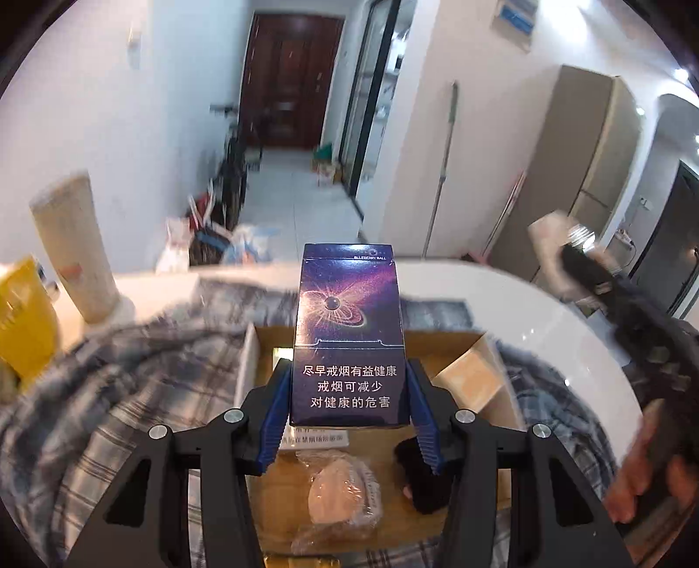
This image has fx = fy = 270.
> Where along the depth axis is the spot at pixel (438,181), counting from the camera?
1348mm.
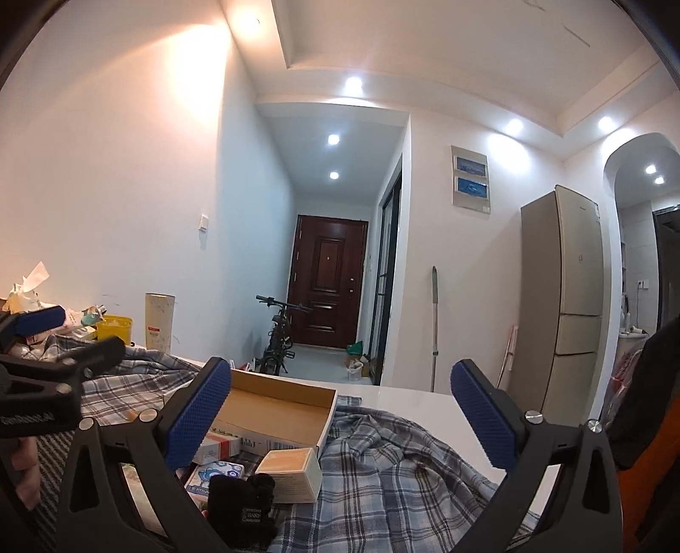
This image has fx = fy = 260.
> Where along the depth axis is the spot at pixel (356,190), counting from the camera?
3720mm.
